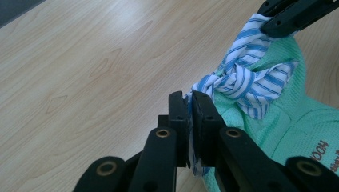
The real-world distance between the green cloth located at (296, 119) and the knot located at (236, 78) is approximately 15 centimetres.
Of the green cloth located at (296, 119) and the knot located at (236, 78), the one sitting further away is the green cloth.
In the depth comparison of point (214, 149) and point (226, 60), the closer one is point (214, 149).
As for point (49, 172) and point (16, 25), the farther away is point (16, 25).
The distance between the lens and point (53, 105) is 22 centimetres.
Along the camera's viewing axis, point (305, 146) is 19 centimetres out.
The actual distance between point (214, 149) and point (305, 146) is close to 18 centimetres.
